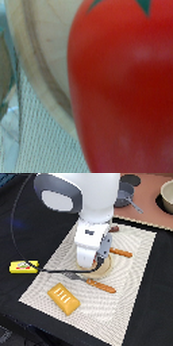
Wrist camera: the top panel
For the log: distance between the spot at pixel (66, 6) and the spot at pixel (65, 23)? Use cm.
around 0.7 centimetres
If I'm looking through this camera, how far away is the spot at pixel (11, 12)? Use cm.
around 8.4 centimetres
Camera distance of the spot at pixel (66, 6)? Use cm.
around 8.7 centimetres
